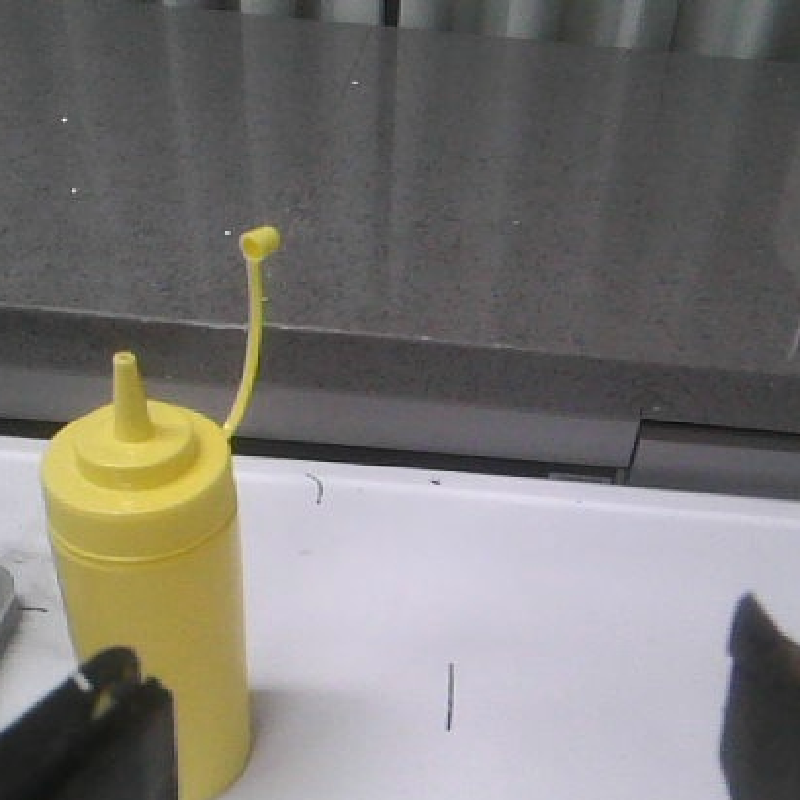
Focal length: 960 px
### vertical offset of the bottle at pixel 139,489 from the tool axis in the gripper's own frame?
Down by 48 mm

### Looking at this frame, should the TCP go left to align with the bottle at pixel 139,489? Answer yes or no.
Yes

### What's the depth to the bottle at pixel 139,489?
Approx. 303 mm

